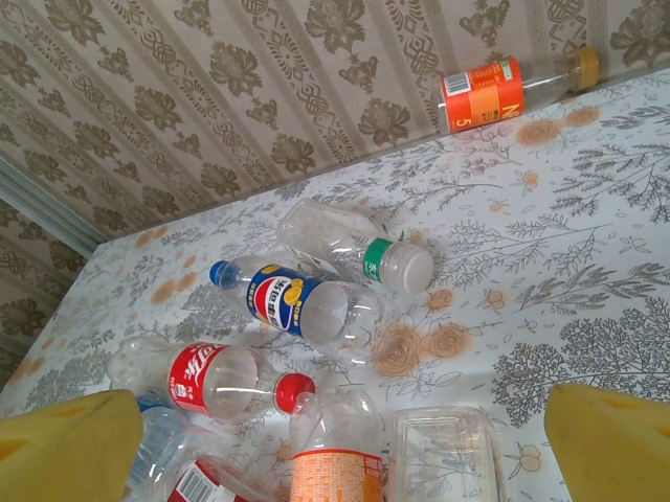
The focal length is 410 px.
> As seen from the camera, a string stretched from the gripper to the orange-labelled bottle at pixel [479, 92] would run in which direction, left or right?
Right
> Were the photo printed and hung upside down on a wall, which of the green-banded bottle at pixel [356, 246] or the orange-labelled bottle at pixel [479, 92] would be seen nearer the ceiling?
The green-banded bottle
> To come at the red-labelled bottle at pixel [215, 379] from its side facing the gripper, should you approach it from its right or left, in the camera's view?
Right
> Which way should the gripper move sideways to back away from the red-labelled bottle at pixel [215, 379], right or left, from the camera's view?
Right
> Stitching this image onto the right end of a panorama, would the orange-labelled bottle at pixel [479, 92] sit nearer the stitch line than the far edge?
No
